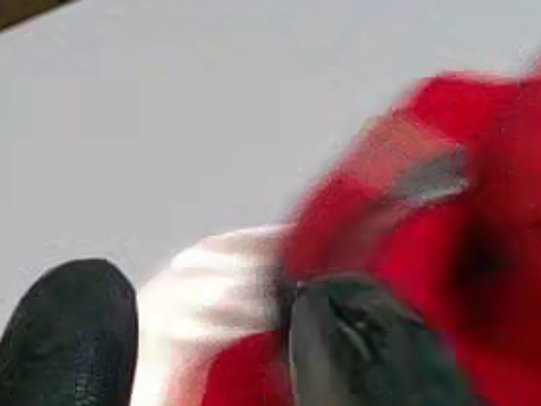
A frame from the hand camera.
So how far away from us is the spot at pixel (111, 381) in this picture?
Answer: roughly 7 centimeters
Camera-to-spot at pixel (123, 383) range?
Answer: roughly 7 centimeters
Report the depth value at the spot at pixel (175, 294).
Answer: roughly 26 centimeters
